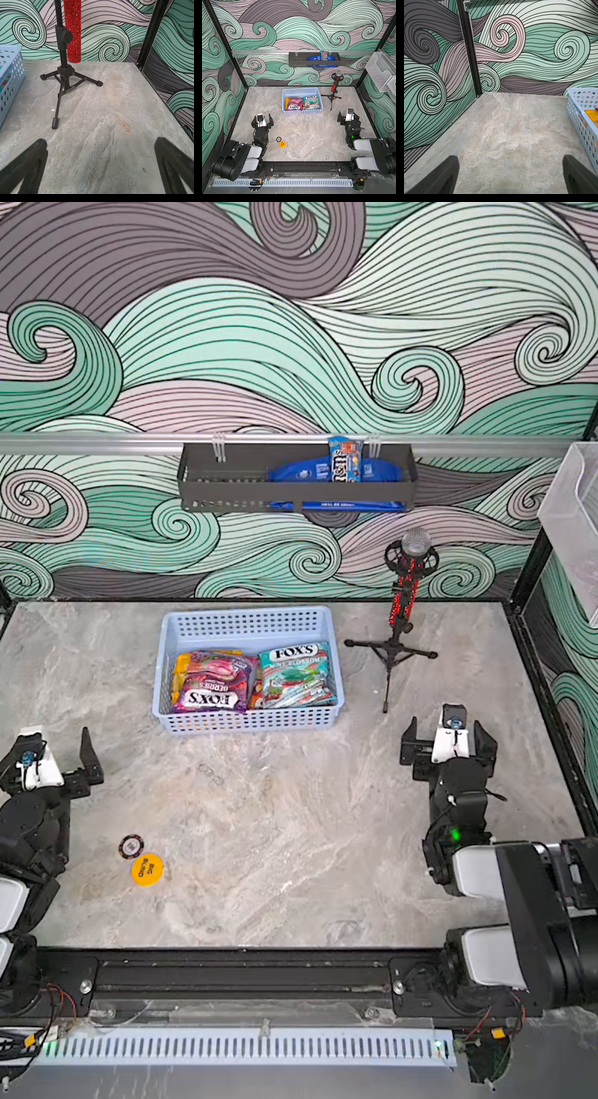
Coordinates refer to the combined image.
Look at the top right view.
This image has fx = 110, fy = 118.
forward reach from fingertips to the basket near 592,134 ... 11 centimeters
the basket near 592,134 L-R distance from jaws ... right by 17 centimeters
